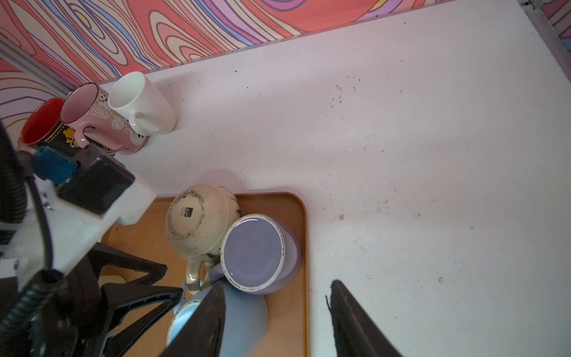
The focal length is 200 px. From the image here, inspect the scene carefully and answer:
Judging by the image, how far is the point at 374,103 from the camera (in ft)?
1.130

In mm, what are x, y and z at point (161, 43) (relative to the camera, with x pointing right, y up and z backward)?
(-299, 327, -522)

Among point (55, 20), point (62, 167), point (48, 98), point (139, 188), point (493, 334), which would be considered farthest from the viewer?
point (48, 98)

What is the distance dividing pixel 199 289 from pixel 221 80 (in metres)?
0.405

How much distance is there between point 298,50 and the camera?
0.438 meters

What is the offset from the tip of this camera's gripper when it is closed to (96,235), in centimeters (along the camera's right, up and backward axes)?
(-11.9, 1.5, -3.7)

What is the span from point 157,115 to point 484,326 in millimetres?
559

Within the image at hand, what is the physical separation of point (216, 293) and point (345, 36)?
1.619 ft

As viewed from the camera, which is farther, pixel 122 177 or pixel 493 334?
pixel 493 334

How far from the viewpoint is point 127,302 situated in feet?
0.522

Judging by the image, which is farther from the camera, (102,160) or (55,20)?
(55,20)

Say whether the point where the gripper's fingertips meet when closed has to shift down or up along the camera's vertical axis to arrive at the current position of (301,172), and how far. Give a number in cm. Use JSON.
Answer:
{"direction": "up", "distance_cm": 5.9}

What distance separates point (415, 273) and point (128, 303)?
30.4cm

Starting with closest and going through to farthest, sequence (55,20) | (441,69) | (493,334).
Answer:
1. (493,334)
2. (441,69)
3. (55,20)

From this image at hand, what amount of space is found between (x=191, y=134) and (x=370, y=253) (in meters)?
0.391

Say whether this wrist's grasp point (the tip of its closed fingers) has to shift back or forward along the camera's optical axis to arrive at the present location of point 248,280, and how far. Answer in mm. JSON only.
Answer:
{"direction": "forward", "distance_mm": 115}

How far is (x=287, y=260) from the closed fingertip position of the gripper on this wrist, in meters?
0.129

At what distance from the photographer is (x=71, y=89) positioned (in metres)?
0.670

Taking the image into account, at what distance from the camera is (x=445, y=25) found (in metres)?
0.365

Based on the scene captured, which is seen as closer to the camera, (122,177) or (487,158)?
(122,177)

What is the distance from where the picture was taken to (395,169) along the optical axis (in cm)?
29.6

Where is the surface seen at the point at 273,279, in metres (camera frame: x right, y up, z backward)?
(-0.002, -0.097, -0.204)

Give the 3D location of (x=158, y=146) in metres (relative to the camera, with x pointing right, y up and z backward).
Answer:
(-0.260, 0.065, -0.443)

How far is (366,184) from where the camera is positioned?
299 mm

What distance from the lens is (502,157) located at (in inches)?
10.50

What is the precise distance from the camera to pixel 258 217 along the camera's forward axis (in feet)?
0.761

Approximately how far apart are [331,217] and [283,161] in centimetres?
12.0
